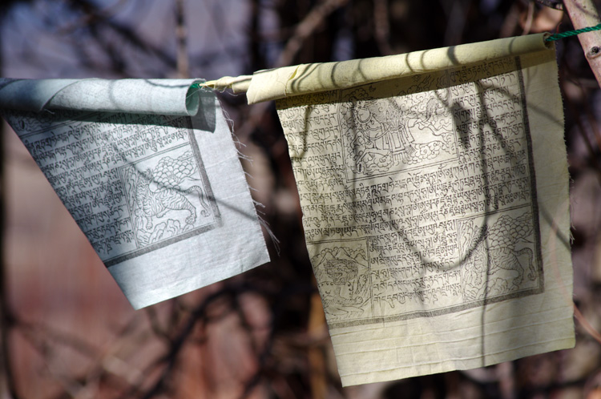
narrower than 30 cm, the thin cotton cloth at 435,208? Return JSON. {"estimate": true}
